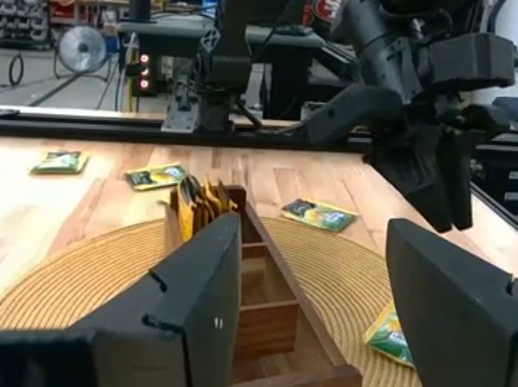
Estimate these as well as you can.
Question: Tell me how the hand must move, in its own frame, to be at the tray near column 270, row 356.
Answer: 15 mm to the left, 176 mm down, 150 mm forward

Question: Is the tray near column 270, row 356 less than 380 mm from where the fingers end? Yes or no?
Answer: Yes

